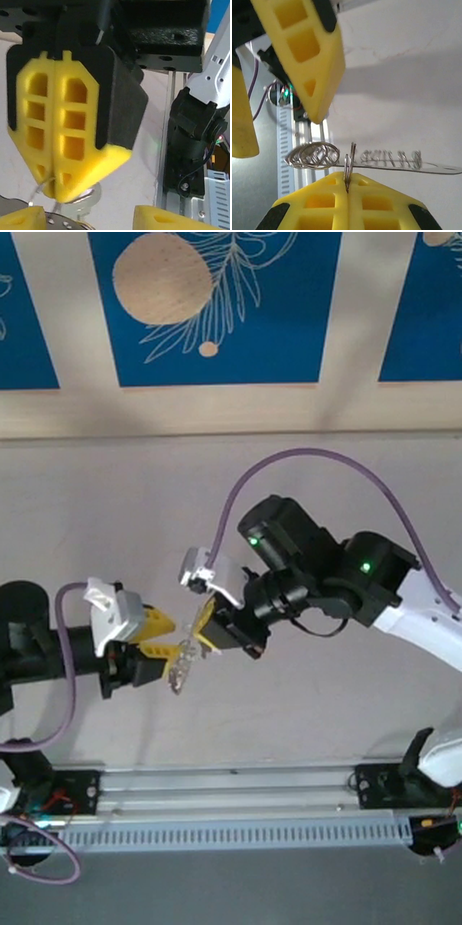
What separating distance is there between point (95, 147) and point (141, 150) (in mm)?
445

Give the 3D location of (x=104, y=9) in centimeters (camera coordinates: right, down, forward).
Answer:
(-0.4, -3.9, 10.2)

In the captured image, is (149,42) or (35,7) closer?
(35,7)

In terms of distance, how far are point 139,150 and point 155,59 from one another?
1.353 feet

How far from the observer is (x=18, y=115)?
118mm

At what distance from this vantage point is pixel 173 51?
0.14m

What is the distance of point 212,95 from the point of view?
43.2 centimetres

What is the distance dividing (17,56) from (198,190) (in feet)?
1.44

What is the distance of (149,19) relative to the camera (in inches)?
4.71

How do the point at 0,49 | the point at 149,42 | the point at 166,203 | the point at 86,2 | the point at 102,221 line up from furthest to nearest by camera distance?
1. the point at 0,49
2. the point at 166,203
3. the point at 102,221
4. the point at 149,42
5. the point at 86,2

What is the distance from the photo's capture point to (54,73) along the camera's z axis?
0.11 meters

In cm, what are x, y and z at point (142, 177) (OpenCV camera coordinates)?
(4.8, 11.1, 49.6)

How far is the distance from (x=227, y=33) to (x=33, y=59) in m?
0.35

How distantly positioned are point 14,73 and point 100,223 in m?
0.35

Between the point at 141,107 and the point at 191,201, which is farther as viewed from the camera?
the point at 191,201

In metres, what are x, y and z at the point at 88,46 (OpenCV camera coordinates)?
(-0.010, -0.026, 0.103)

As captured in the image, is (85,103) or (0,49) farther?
(0,49)

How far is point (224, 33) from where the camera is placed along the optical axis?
39.6 cm

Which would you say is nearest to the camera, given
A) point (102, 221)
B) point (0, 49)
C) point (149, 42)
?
point (149, 42)

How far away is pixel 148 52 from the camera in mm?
139

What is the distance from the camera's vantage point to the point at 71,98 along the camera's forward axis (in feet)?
0.36

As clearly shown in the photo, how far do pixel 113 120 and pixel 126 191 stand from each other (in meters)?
0.39

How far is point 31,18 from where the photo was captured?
12.1 centimetres
